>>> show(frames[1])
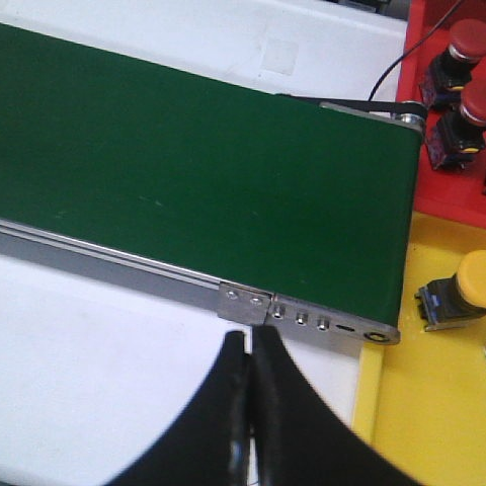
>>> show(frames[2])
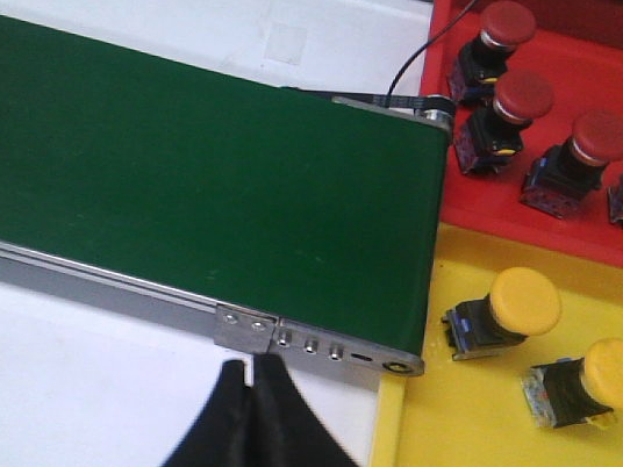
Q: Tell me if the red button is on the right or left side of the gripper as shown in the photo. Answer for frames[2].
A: Right.
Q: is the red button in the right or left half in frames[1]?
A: Right.
